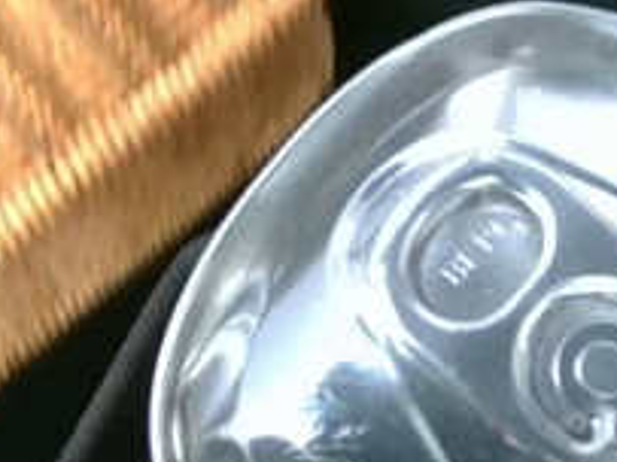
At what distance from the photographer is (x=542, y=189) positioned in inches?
3.19

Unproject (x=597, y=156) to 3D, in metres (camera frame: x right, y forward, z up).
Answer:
(0.025, 0.082, 0.006)

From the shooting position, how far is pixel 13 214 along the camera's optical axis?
0.566 feet

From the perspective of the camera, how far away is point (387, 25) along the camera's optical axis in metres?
0.251

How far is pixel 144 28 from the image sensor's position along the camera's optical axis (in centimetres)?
24.8

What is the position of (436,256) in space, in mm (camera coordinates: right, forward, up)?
(11, 80, -2)

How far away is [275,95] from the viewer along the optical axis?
22.0 centimetres

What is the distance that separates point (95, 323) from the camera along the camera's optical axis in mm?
235

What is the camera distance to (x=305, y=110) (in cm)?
23.6

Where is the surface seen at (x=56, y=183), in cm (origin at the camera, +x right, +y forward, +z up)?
(-4.2, 17.3, 0.8)

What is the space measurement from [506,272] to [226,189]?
6.32 inches

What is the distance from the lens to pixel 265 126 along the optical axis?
0.740ft

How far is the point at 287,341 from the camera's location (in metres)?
0.081
